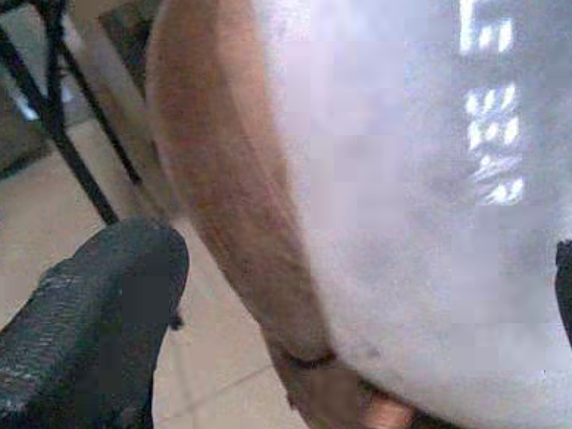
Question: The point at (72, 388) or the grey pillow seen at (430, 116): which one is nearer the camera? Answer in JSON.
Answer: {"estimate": "point at (72, 388)"}

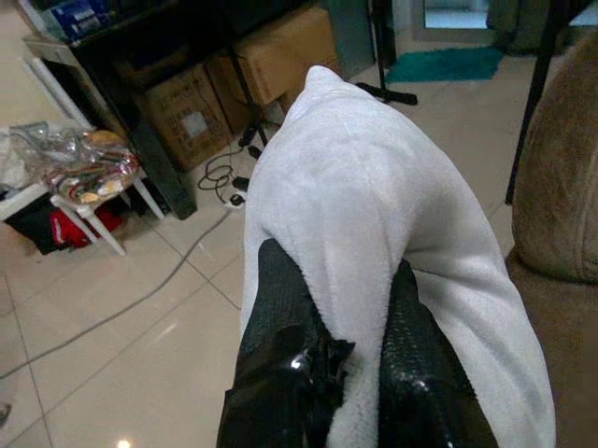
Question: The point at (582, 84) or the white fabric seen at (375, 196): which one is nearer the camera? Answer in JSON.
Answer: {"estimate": "white fabric seen at (375, 196)"}

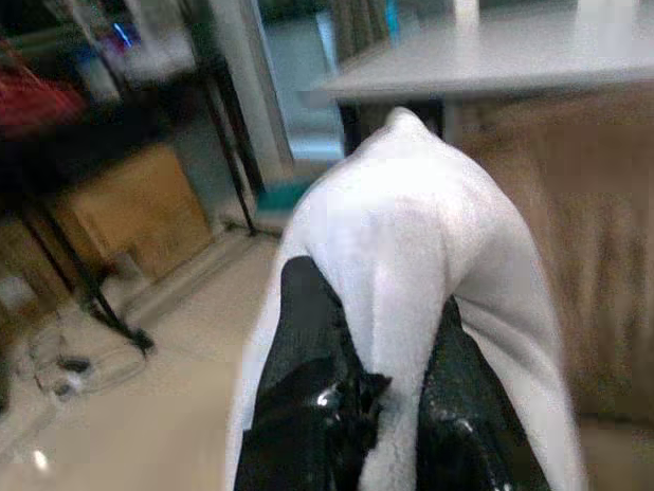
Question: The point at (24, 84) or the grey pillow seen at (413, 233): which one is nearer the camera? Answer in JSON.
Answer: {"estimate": "grey pillow seen at (413, 233)"}

